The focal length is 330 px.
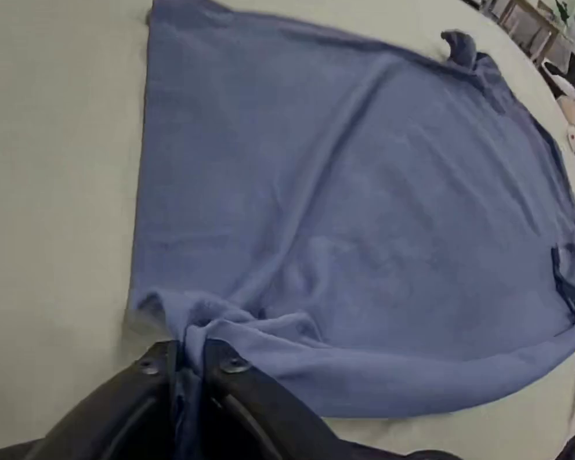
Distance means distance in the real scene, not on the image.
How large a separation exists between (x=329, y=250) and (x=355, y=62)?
0.259 meters

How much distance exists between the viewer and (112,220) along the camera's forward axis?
0.608ft

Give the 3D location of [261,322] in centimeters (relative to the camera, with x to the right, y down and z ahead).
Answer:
(-1.2, 4.7, 16.8)

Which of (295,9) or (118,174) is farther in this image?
(295,9)

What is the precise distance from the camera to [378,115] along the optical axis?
1.103ft

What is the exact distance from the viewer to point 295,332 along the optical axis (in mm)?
177

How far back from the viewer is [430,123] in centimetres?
37.0

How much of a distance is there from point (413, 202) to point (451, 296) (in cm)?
9.2

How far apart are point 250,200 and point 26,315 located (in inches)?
6.47

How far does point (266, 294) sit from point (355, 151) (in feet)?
0.531

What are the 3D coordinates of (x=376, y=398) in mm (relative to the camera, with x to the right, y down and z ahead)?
(56, 94, 174)

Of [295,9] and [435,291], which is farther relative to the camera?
[295,9]

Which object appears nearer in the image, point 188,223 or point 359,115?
point 188,223

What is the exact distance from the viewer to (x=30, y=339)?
136mm

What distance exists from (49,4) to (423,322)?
490 mm

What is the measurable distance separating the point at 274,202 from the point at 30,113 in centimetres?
20.3

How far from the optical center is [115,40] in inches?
10.07

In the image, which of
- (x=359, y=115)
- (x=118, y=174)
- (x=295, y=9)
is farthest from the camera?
(x=295, y=9)

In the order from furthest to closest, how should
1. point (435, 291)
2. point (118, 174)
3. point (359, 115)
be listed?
point (359, 115) → point (435, 291) → point (118, 174)

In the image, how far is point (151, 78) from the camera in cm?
24.9

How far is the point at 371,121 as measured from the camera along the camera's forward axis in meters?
0.327

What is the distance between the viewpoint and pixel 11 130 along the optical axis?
0.576 feet

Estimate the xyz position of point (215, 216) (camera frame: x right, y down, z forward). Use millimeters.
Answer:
(-48, -9, 217)
